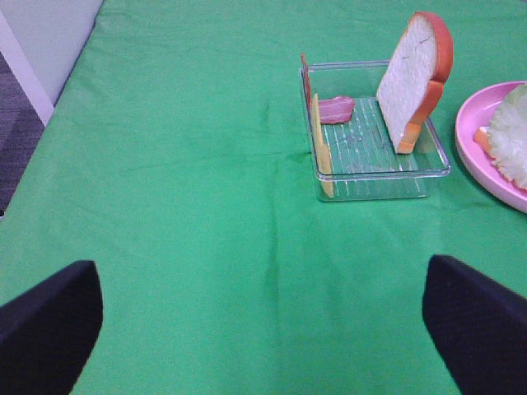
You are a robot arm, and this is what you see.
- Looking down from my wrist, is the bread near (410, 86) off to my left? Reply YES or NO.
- NO
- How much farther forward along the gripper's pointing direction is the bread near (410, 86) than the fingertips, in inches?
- 14 in forward.
